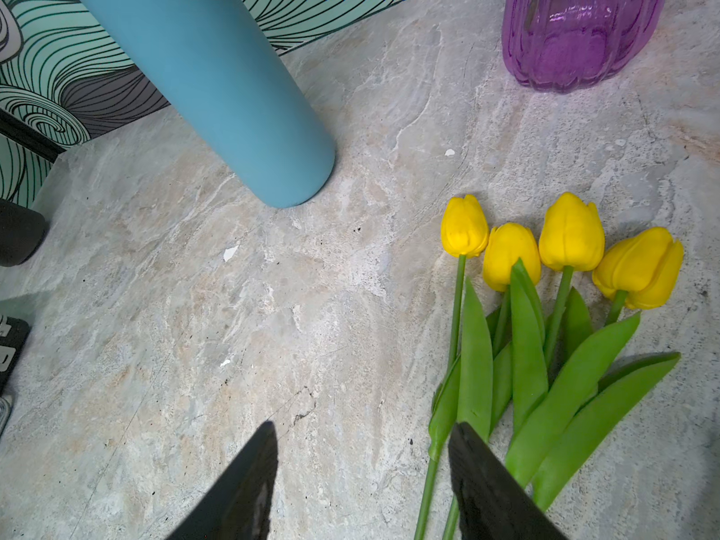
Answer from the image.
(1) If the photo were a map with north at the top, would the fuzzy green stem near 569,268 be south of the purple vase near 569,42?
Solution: Yes.
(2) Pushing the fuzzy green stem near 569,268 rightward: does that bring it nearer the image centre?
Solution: No.
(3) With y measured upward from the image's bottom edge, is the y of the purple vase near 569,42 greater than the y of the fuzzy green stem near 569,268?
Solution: Yes.
